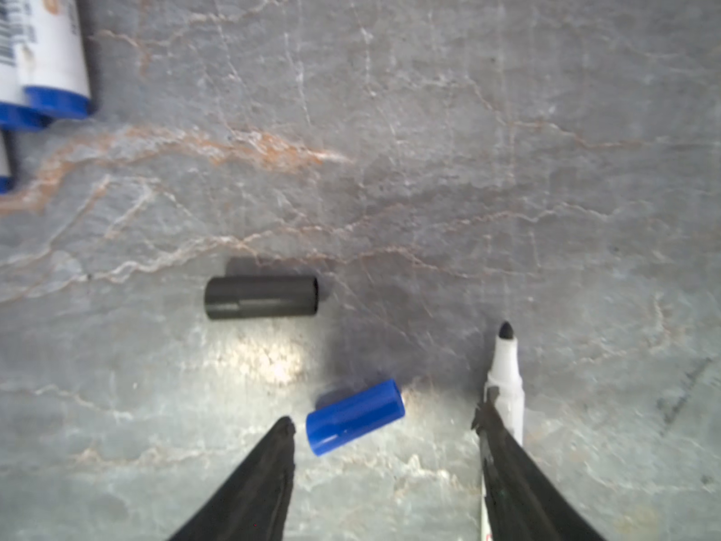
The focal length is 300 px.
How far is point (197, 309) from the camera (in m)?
0.108
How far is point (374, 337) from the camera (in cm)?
11.3
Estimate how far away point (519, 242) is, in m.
0.109
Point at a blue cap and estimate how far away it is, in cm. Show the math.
Location: (354, 417)
Opposite edges: (307, 438), (401, 394)
Size in the image = √((401 − 307)² + (438 − 394)²) = 104 px
True size ≈ 3.6 cm
Distance = focal length × true size / size in the image = 300 × 3.6 / 104 = 10.4 cm
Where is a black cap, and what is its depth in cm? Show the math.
Location: (261, 298)
Opposite edges: (204, 298), (318, 293)
Size in the image = √((318 − 204)² + (298 − 293)²) = 114 px
True size ≈ 3.5 cm
Distance = focal length × true size / size in the image = 300 × 3.5 / 114 = 9.2 cm
